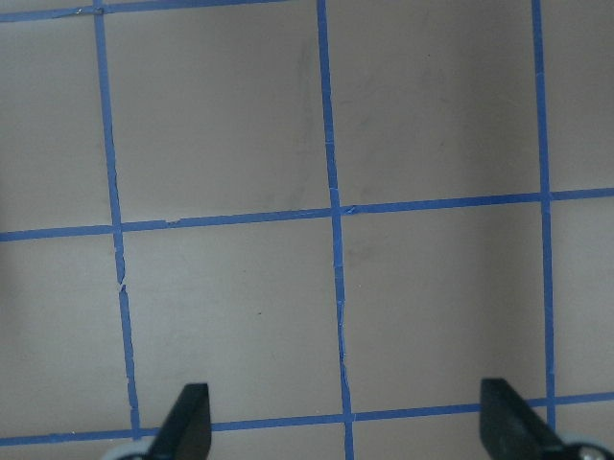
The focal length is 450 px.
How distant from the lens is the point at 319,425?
0.515 m

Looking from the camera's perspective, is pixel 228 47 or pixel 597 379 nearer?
pixel 228 47

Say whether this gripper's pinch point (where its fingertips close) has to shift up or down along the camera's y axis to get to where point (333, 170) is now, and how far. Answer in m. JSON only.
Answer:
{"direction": "up", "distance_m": 0.126}

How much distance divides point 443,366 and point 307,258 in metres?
0.200

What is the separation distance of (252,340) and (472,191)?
29.9cm

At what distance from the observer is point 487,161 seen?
0.494 metres

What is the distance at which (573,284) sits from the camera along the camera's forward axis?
1.660 feet

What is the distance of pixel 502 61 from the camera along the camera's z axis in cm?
48.6

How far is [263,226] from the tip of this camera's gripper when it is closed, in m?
0.348

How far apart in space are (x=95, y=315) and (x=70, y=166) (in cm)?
16.9

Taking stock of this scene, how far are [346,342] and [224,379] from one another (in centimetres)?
14.5

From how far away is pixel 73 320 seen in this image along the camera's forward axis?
0.501 m

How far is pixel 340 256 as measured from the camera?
500 millimetres

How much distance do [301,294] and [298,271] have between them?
0.026m

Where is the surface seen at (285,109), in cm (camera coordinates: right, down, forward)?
(-2.5, -13.3, 48.7)

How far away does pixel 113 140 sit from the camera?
488mm

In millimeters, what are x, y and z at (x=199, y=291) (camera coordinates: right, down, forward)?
(-123, 68, 501)

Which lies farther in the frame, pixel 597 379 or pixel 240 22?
pixel 597 379

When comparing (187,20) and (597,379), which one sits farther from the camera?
(597,379)

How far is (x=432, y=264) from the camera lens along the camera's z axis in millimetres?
502

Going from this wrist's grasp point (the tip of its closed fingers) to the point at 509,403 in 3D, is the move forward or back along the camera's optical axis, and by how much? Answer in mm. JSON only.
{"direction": "back", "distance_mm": 33}

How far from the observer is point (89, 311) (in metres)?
0.501

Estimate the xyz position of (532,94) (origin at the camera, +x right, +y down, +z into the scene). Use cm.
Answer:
(24.7, -15.1, 48.9)

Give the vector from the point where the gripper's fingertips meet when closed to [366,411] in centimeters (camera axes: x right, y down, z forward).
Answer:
(5.5, 15.0, 35.3)

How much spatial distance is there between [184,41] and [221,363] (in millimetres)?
359
